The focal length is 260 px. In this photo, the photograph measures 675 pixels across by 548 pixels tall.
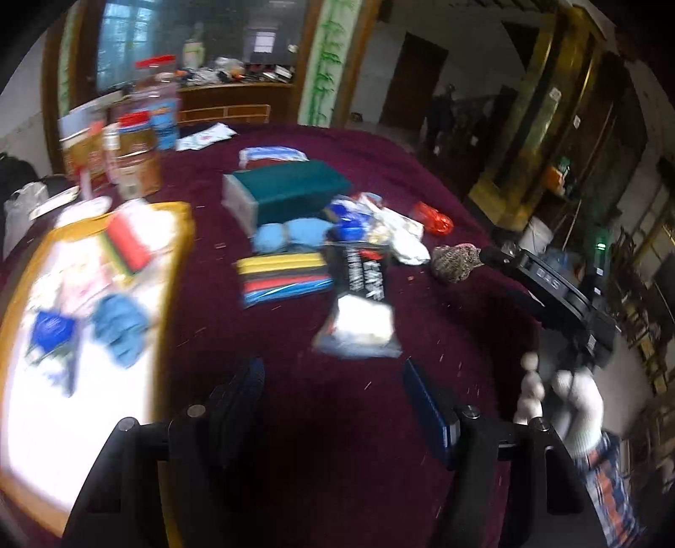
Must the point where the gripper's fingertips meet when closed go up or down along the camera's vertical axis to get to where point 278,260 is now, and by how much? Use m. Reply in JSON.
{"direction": "up", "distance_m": 0.064}

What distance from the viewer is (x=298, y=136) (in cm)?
56.7

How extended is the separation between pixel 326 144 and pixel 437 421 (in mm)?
631

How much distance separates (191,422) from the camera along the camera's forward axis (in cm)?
6.5

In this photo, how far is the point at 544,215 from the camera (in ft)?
5.76

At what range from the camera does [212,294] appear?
0.23 m

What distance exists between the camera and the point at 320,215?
1.052 ft

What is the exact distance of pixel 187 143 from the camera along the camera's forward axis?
0.44 metres

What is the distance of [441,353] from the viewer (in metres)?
0.24

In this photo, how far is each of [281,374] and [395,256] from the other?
7.74 inches

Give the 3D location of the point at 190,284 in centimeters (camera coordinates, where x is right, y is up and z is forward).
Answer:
(-14.0, 0.6, 22.8)

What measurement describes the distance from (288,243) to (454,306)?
20.2 centimetres

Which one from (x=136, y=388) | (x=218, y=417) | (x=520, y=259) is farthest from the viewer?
(x=520, y=259)

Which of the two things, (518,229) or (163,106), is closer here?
(163,106)

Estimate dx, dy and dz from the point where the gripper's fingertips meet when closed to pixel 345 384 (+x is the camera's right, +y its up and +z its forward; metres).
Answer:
(0.010, -0.041, 0.069)

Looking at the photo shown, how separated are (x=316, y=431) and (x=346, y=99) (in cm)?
135.2

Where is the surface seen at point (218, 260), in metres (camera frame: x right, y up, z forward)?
(-0.122, 0.032, 0.256)

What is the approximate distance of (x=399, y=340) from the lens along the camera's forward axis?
0.779 feet

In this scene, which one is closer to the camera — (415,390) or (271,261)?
(415,390)

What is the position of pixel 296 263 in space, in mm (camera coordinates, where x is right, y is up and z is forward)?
(-36, 26, 251)

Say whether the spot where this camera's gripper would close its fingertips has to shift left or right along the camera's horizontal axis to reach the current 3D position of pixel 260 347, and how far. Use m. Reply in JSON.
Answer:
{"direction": "left", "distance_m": 0.060}

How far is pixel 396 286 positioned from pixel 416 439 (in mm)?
164

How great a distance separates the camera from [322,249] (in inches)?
10.71

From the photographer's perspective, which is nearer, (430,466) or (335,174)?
(430,466)

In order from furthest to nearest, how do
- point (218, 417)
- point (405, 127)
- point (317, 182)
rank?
point (405, 127) > point (317, 182) > point (218, 417)

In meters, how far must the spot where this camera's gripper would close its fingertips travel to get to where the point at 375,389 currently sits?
0.09

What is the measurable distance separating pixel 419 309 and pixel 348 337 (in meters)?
0.10
